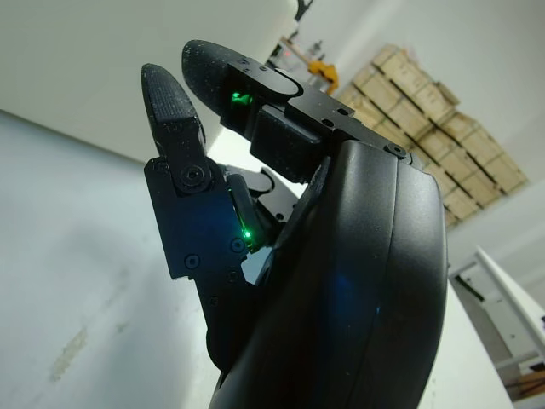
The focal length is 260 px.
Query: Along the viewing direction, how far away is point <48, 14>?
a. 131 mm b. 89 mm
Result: a
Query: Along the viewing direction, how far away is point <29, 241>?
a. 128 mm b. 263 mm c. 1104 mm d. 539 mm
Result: a
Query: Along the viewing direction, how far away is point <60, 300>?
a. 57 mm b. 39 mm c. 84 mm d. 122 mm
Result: d
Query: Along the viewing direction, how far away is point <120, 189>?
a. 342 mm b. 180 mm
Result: b
